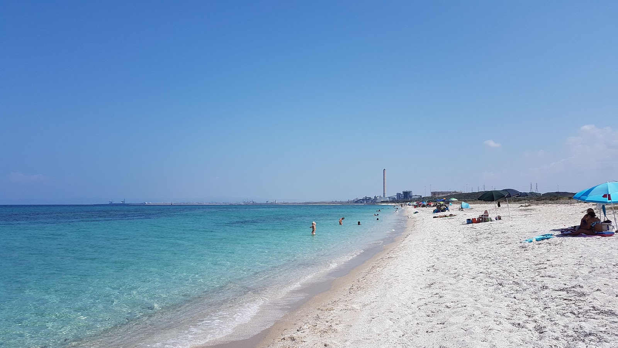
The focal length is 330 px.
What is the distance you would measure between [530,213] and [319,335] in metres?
27.7

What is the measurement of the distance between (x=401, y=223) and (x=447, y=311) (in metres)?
33.8

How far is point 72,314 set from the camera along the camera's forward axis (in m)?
7.77

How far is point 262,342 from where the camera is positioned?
5855 millimetres

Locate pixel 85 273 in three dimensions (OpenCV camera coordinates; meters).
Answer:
(-8.46, 3.77, 12.37)

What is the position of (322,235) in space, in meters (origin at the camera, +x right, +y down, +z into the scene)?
(1.08, 4.84, 25.83)

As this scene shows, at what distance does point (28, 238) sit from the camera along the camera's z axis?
25781mm

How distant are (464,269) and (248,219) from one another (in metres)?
50.5

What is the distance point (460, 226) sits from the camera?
22.2 metres

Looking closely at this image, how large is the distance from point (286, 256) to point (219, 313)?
8.06 meters

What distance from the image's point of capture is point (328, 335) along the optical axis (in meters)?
5.41

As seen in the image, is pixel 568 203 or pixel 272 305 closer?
pixel 272 305

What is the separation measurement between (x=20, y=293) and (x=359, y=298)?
1003 cm

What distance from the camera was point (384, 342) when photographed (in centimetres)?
470

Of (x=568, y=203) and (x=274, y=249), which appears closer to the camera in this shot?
(x=274, y=249)

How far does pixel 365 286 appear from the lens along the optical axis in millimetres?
8641

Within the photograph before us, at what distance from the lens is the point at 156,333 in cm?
656

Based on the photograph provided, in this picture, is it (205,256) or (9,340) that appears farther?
(205,256)

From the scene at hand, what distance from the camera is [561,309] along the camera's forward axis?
16.2 feet

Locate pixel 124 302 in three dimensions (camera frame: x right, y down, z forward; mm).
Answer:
(-4892, 3414, 8680)

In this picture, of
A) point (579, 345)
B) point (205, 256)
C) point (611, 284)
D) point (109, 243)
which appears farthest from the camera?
point (109, 243)

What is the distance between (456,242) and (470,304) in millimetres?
9320

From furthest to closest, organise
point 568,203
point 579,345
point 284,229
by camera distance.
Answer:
1. point 568,203
2. point 284,229
3. point 579,345
